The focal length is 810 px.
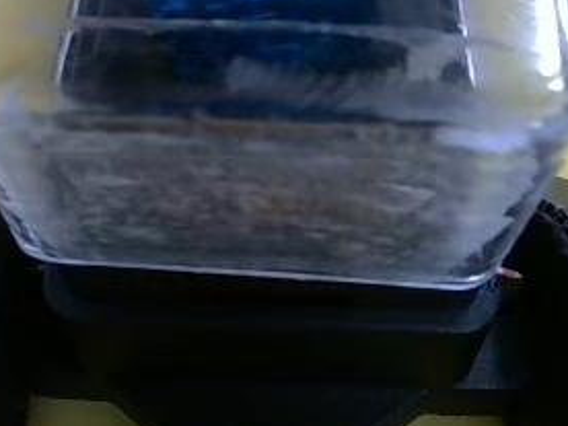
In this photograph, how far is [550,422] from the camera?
77mm

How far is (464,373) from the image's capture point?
7.6 centimetres

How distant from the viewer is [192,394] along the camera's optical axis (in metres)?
0.075

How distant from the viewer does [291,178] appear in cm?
5.5

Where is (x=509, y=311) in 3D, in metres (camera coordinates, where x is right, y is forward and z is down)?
(0.021, 0.081, 0.009)

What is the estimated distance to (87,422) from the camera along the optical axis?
0.084 metres

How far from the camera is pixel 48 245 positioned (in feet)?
0.199

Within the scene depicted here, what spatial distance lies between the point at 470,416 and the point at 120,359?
0.127 ft

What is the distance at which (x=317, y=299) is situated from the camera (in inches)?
2.67

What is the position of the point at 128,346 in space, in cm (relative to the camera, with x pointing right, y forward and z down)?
(-1.3, 7.0, 1.1)

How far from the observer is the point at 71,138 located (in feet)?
0.169

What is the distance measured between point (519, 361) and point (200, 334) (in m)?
0.031

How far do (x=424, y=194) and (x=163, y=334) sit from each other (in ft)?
0.084

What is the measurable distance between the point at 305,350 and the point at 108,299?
0.017 metres
